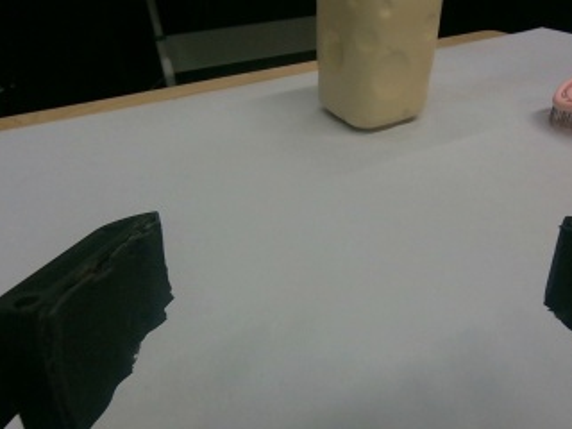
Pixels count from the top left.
the cream rounded-square cup at x=378, y=58 distance to camera: 12 in.
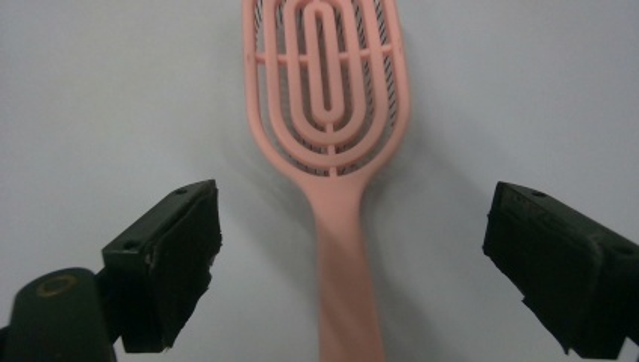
the pink oval slotted plastic hairbrush at x=332, y=113 distance to camera: 6 in.
